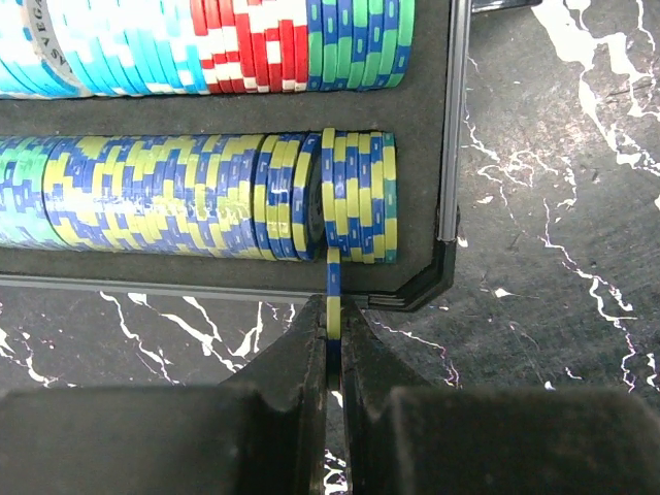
How far off is the spot at column 510, row 76 from whoever took this picture? about 6.3 inches
Determine whether the spot at column 211, row 154 or the spot at column 494, row 354 is closer to the camera. the spot at column 211, row 154
Camera distance of the spot at column 296, row 166? about 4.9 inches
whats closer to the camera the spot at column 251, row 188 or the spot at column 493, row 220 the spot at column 251, row 188
